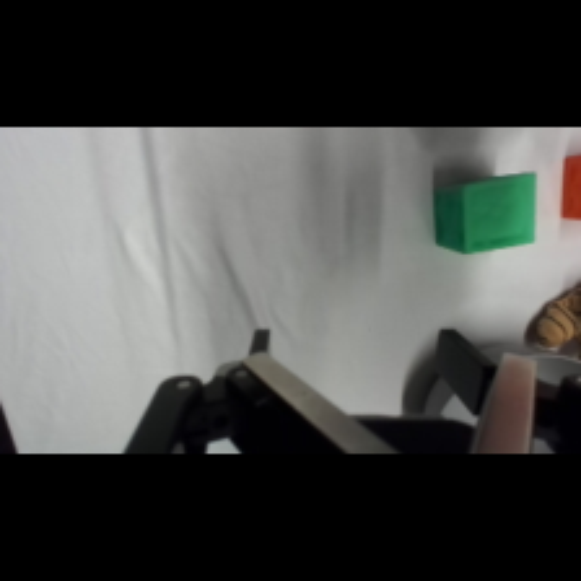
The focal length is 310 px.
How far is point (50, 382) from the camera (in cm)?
34.0
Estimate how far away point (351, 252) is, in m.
0.305
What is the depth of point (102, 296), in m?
0.316
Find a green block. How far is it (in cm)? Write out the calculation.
Location: (496, 213)
Opposite edges: (482, 182), (491, 248)
Span in the image = √((491 − 482)² + (248 − 182)²) = 67 px
Actual span ≈ 5.3 cm
Distance from the camera = focal length × actual span / span in the image = 310 × 5.3 / 67 = 24.5 cm
